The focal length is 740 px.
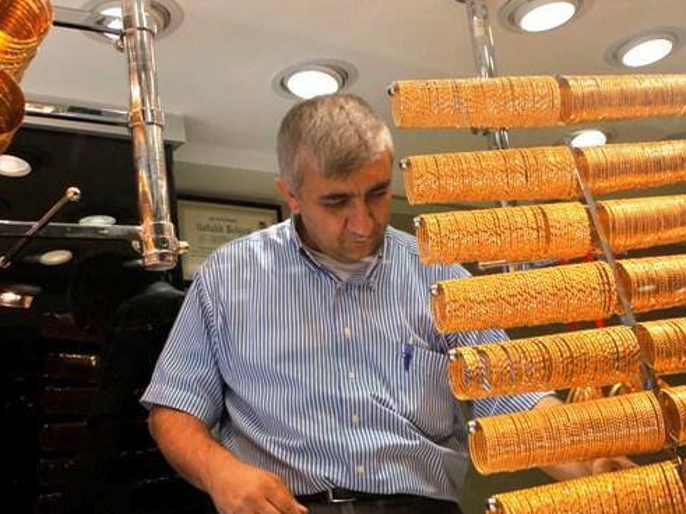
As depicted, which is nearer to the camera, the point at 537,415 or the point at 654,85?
the point at 537,415

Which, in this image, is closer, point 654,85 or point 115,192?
point 654,85

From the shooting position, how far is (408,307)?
1.04m

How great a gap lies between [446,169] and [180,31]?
2.02ft

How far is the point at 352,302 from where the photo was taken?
103 centimetres

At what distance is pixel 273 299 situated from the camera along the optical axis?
1045 mm

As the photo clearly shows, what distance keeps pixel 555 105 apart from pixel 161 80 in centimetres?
71

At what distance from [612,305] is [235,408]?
1.71ft

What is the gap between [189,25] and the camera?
4.14 ft

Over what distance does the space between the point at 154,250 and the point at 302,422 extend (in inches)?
12.2

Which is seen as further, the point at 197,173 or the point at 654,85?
the point at 197,173

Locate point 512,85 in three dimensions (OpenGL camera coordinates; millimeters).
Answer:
(220, 222, -969)

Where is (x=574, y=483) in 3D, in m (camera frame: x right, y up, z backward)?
(0.25, -0.24, -0.78)

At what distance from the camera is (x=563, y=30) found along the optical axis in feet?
4.68

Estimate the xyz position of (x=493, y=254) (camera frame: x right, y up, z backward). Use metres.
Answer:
(0.18, 0.00, -0.88)

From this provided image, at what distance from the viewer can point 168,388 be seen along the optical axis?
3.37 ft

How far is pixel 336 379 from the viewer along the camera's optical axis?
3.22 feet

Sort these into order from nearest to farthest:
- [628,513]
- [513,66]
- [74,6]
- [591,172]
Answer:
1. [628,513]
2. [591,172]
3. [74,6]
4. [513,66]

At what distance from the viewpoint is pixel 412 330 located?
1.03 metres

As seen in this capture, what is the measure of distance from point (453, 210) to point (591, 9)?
67 cm

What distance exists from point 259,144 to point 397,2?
345 millimetres

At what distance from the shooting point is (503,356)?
2.63ft

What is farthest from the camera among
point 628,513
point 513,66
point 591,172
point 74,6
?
point 513,66
